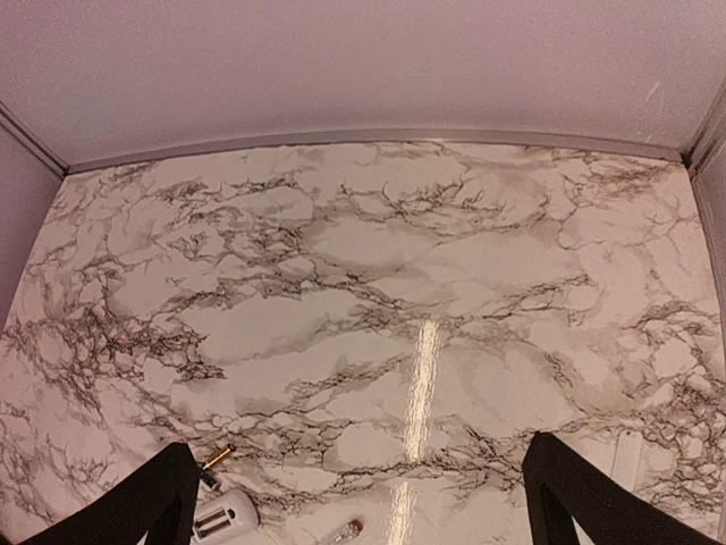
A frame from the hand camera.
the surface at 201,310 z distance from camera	446 millimetres
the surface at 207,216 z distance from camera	507 millimetres
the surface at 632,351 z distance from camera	319 millimetres
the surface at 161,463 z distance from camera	77 millimetres
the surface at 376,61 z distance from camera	417 millimetres
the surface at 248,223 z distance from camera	484 millimetres
